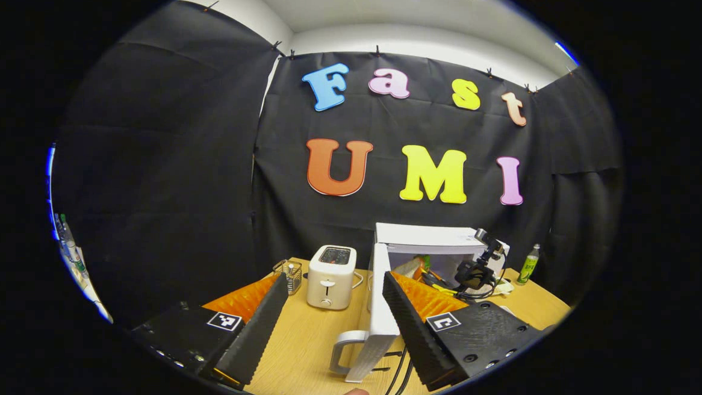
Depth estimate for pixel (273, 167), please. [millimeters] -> 839mm or so.
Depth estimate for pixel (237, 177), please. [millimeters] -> 742mm or so.
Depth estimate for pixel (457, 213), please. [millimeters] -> 804mm or so.
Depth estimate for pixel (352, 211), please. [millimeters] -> 841mm or so.
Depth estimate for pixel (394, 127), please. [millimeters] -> 852mm or so.
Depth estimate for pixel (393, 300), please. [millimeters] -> 114mm or so.
